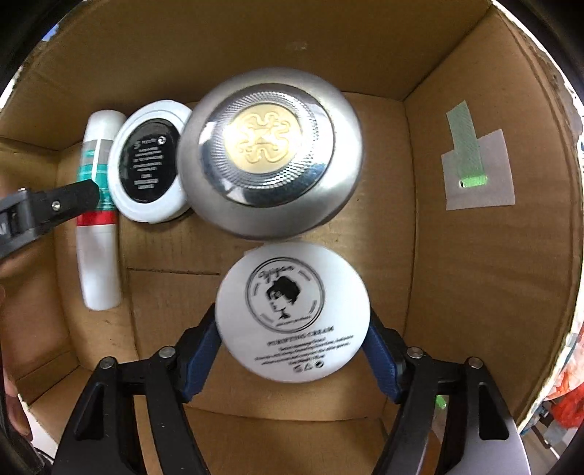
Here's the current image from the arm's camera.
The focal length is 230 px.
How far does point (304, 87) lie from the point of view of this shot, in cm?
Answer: 6.4 centimeters
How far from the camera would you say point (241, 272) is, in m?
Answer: 0.088 meters
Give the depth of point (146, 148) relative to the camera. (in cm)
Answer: 9.5 centimeters
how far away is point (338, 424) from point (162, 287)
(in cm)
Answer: 17.1 centimeters
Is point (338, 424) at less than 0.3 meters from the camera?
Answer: yes
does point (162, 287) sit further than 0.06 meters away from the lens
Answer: yes
